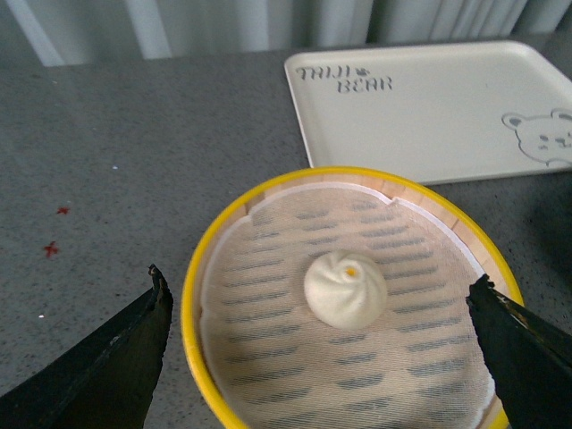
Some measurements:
1. Looking at the image, how far left or right of the fingertips is the steamer basket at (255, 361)?
a. left 1.1 inches
b. right 1.1 inches
a
2. if the hand moves 7 inches straight ahead, does it still fall short of the steamer basket
a. No
b. Yes
a
3. tell me up or down in the wrist image to point at the steamer basket
a. down
b. up
a
